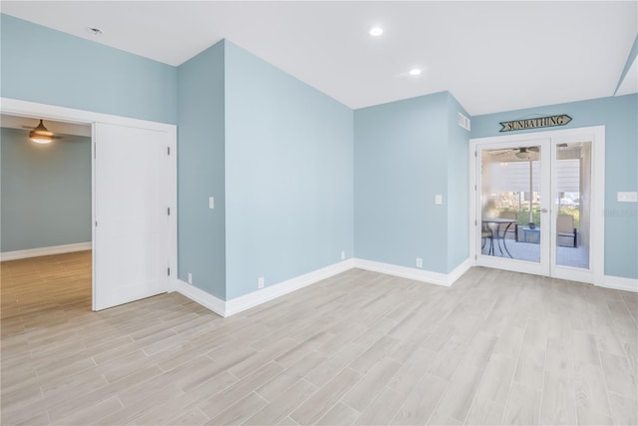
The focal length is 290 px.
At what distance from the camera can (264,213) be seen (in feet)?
11.6

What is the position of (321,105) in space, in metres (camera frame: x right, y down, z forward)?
(0.04, -1.68, 4.46)

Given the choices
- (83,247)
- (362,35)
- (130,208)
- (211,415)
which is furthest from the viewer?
(83,247)

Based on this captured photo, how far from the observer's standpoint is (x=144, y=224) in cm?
362

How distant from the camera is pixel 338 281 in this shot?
4.43m

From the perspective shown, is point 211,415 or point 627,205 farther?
point 627,205

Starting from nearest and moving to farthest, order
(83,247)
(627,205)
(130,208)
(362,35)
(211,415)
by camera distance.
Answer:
1. (211,415)
2. (362,35)
3. (130,208)
4. (627,205)
5. (83,247)

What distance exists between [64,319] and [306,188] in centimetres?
317

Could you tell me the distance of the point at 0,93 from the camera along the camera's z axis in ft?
8.55

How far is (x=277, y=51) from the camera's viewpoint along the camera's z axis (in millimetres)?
3195

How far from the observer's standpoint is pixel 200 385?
2041 mm

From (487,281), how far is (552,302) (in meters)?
0.88

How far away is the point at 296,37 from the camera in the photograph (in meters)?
2.90

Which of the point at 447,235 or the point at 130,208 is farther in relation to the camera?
the point at 447,235

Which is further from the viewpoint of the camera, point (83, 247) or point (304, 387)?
point (83, 247)

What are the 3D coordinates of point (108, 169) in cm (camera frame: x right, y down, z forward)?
(-244, -51, 331)

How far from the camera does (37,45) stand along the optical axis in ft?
9.11

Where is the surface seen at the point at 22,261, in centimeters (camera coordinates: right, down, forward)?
(-587, 97, 566)

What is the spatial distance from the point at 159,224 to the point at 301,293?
2.08 metres

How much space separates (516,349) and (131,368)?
3245mm

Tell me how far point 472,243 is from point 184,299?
16.1 feet

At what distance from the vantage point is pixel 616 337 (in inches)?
108

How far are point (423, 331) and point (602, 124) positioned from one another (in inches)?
172
